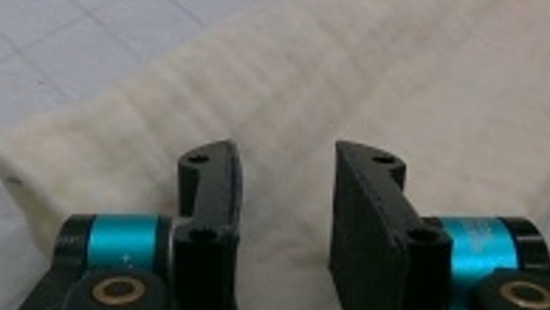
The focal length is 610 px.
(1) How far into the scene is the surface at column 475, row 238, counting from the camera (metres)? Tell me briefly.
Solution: Around 0.081 m.
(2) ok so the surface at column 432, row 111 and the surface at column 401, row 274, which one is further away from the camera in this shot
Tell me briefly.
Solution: The surface at column 432, row 111, by depth.
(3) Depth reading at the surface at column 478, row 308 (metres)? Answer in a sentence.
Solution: It's roughly 0.071 m from the lens.
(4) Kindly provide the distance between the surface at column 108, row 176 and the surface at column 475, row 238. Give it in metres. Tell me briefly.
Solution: About 0.057 m.
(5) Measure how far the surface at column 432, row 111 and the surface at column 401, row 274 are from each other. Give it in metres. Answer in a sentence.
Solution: I'd say 0.077 m.
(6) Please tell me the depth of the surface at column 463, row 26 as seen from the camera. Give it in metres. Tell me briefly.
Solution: 0.171 m or so.
